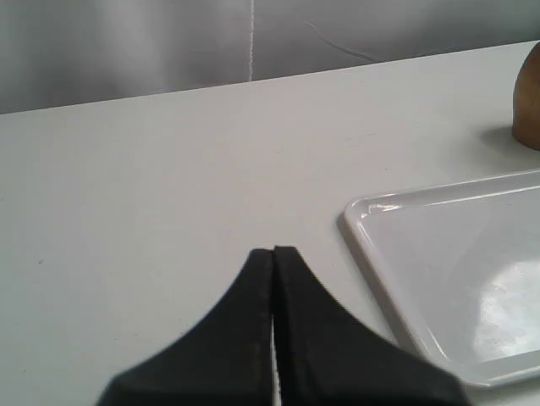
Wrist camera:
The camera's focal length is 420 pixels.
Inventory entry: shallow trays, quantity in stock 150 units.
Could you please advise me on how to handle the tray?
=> Grip it firmly by the rim and keep it level as you lift it.
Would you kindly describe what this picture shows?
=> A dark gripper reaches over a pale tabletop with a shallow, light-coloured tray on the right and part of a rounded brown object at the upper right edge.
please estimate depth for the point located at <531, 99>
In centimetres, please.
=> about 41 centimeters
What's the range from the camera to the tray located at <358, 221>? In centimetres, please.
=> about 36 centimeters
Which one is less deep in the scene, the spot at pixel <454, 297> or the spot at pixel <312, 208>?
=> the spot at pixel <454, 297>
what's the real distance the spot at pixel <514, 310> to the tray located at <358, 221>
In centimetres, please.
=> about 13 centimeters
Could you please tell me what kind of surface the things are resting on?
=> A plain, pale tabletop.
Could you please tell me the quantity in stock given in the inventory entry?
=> The inventory entry lists 150 units in stock.
